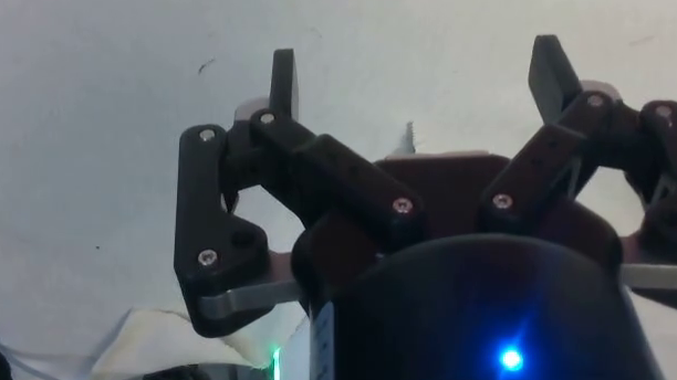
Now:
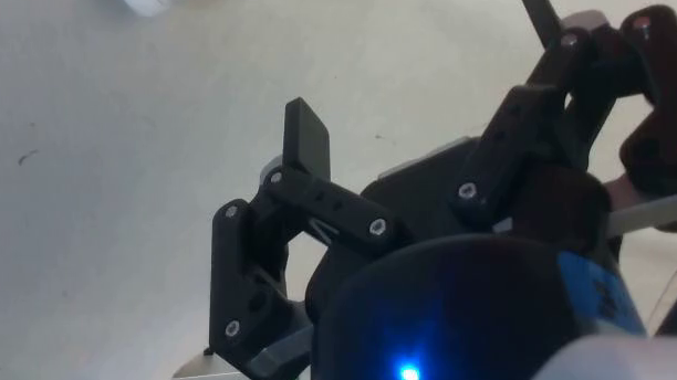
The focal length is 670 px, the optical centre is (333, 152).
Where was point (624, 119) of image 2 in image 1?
out of view
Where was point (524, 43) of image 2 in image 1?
out of view
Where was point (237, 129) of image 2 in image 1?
[395, 41]
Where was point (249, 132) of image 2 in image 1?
[407, 43]
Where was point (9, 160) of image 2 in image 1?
[191, 68]
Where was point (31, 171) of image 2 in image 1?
[209, 79]
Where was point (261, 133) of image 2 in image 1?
[418, 44]
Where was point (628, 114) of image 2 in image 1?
out of view
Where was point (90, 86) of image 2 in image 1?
out of view
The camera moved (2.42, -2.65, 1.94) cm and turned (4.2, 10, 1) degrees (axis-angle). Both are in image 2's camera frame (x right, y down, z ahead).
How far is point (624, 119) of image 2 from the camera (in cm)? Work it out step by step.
Same point in image 1: out of view, so can't triangulate
Depth by eye ≈ 50.2 cm
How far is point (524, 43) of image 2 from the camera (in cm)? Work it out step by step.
Same point in image 1: out of view, so can't triangulate
Depth by eye ≈ 44.2 cm
